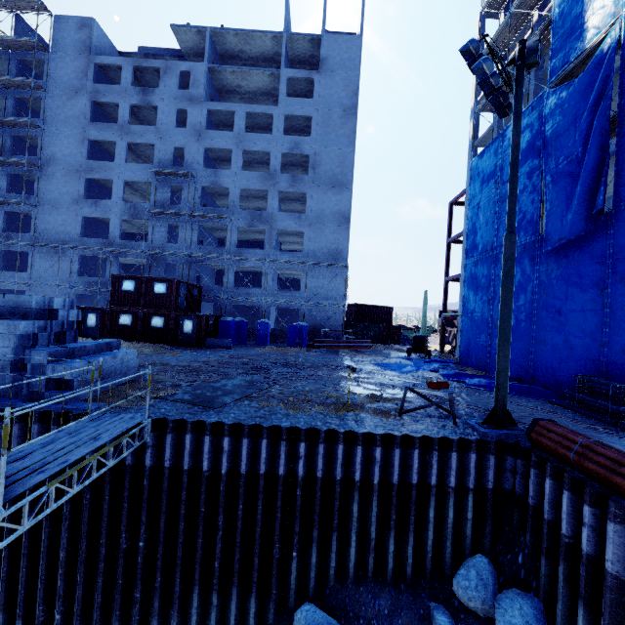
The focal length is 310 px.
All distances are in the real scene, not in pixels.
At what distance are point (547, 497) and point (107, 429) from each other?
10170mm

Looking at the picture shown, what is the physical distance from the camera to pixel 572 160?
46.9 feet

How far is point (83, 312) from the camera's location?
78.9ft

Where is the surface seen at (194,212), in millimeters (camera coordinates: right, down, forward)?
(-12121, -10310, 32188)

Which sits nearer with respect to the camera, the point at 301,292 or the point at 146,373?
the point at 146,373

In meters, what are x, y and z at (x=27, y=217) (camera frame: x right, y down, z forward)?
(-32.11, -10.74, 35.25)

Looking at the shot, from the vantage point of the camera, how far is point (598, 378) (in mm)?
12586

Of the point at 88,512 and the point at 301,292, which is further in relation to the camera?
the point at 301,292

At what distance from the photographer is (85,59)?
32406 mm

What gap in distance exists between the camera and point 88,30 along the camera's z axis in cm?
3244

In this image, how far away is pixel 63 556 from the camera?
8.13 m

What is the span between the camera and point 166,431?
8219 mm

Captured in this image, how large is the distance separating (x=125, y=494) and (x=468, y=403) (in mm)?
11692

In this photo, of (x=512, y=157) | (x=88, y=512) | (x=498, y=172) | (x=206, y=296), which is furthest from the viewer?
(x=206, y=296)

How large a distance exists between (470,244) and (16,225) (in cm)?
4555

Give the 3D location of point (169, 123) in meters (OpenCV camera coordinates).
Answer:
(-14.79, -19.54, 32.31)

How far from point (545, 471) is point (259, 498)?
7.02 m

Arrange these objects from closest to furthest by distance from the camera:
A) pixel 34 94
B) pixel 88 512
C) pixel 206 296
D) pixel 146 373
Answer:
pixel 88 512 → pixel 146 373 → pixel 206 296 → pixel 34 94

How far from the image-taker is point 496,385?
909cm

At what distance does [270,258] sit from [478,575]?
28.6 metres

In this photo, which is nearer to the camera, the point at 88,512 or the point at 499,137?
the point at 88,512

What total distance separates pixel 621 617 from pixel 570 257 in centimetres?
1353

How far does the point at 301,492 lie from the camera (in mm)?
8188
